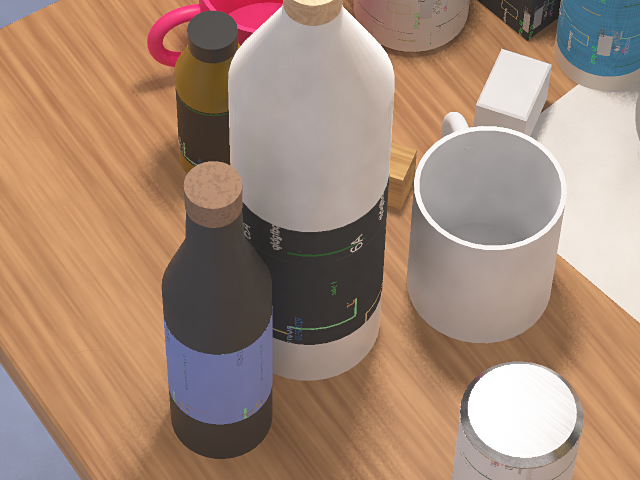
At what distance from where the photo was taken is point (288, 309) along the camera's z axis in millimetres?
1407

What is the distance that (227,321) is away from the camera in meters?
1.320

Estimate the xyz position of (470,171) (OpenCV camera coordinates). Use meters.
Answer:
(0.090, -0.041, 1.484)

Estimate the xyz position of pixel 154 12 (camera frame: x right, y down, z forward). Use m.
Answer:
(-0.109, -0.150, 1.627)

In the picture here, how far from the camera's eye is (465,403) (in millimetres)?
1321

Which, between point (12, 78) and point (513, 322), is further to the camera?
point (12, 78)

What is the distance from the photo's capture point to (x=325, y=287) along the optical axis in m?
1.387

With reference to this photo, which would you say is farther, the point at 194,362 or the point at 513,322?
the point at 513,322

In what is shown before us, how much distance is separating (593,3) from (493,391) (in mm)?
317

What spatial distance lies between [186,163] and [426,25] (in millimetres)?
180

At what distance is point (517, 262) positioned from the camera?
141.8 cm

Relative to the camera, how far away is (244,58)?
1288 millimetres

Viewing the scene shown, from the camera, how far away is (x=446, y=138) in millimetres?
1447

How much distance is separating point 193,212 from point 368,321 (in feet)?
0.704

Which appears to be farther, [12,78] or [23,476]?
[23,476]

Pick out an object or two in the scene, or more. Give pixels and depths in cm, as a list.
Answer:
- bottle (205, 89): 147.4 cm

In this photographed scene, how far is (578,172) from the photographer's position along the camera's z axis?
1557 millimetres

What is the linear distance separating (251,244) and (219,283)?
0.244ft
